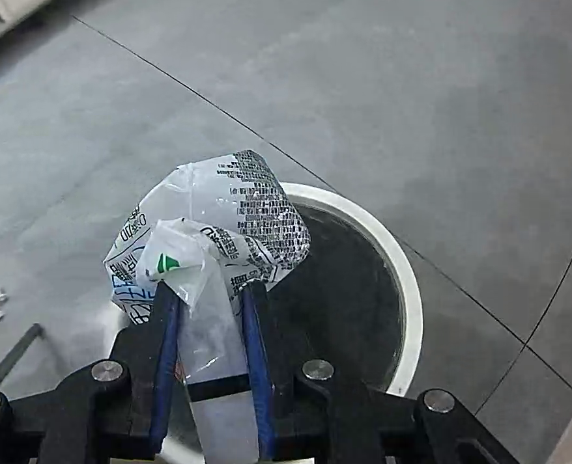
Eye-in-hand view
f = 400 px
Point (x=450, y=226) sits 593 millimeters from the camera.
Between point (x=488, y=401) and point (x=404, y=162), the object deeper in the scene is point (x=404, y=162).
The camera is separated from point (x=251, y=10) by 983 millimeters.
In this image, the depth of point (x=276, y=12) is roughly 958 millimeters.
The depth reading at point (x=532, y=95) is 704 millimeters.
